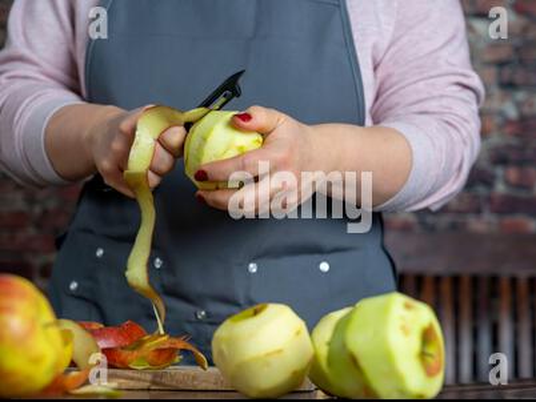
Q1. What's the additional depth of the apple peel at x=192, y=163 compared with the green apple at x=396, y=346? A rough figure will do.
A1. ~0.2 m

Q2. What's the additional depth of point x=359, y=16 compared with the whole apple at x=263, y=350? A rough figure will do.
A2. ~0.5 m

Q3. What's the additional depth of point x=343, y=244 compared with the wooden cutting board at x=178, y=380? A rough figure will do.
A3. ~0.3 m

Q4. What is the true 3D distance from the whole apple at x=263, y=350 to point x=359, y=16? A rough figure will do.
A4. ~0.6 m

